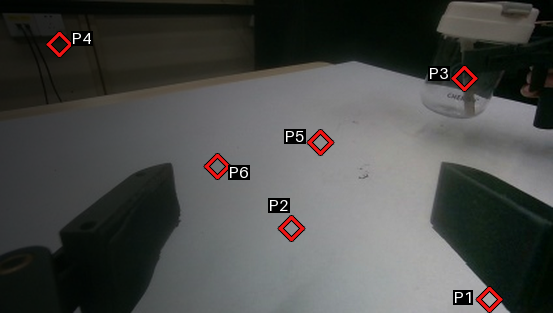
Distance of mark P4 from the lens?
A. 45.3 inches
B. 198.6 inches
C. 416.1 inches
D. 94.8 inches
A
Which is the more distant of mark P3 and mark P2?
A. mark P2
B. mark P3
B
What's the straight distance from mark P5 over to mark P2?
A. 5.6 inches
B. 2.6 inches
A
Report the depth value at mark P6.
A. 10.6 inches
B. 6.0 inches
A
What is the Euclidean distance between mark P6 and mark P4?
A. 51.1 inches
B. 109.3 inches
A
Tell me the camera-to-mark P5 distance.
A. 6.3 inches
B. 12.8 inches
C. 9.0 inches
B
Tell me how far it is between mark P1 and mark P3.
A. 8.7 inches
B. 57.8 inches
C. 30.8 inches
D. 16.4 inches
A
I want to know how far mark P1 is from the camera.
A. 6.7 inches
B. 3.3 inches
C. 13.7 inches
A
